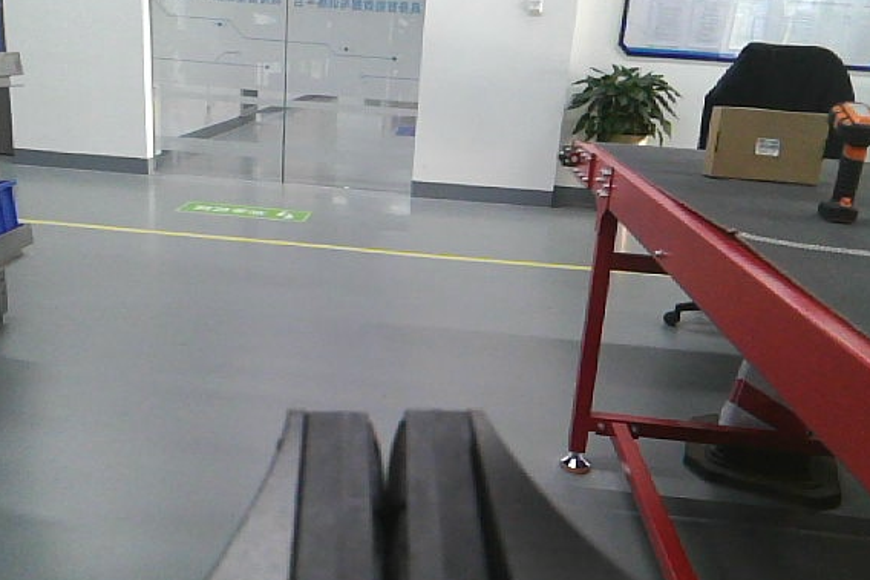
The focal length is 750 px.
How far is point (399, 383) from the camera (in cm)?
225.8
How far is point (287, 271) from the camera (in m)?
3.226
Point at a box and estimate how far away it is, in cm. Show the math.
Pixel: (755, 143)
Endpoints: (708, 140), (822, 149)
Span in the image = √((822 - 708)² + (149 - 140)²) = 114 px
Real span ≈ 23.2 cm
Depth = focal length · real span / span in the image = 750 · 23.2 / 114 = 152.6 cm
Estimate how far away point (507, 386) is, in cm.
229.5
